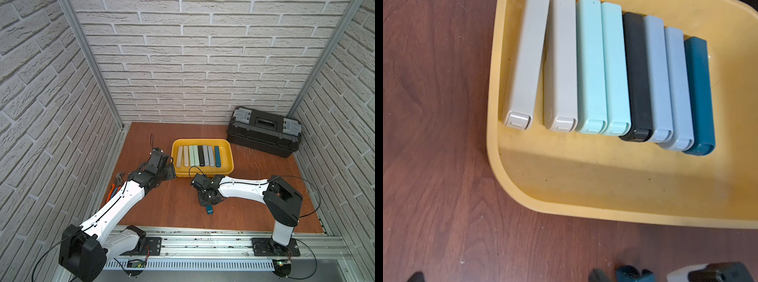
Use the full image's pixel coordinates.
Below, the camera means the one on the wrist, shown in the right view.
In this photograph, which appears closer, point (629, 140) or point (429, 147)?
point (429, 147)

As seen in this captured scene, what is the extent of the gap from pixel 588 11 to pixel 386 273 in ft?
1.033

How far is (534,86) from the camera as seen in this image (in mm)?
237

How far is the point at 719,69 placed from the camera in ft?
1.374

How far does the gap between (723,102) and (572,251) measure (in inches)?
11.85

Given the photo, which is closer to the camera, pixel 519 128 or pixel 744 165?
pixel 519 128

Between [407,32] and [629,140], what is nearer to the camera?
[407,32]

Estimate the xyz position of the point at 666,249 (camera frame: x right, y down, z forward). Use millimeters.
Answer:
(106, 118, 326)

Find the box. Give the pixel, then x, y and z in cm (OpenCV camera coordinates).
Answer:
(698, 95), at (14.5, -5.1, 33.5)

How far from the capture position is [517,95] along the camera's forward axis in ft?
0.747

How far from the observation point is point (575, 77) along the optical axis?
0.858ft

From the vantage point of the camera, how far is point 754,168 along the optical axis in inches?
14.50

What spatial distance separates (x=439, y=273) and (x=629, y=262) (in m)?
0.204

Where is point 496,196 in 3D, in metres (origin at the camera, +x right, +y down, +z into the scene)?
(-0.075, 0.052, 0.236)

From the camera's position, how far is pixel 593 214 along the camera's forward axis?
20.5 centimetres

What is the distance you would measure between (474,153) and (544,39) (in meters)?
0.130

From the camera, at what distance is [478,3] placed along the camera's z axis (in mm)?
257

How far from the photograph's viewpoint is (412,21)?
0.219 meters
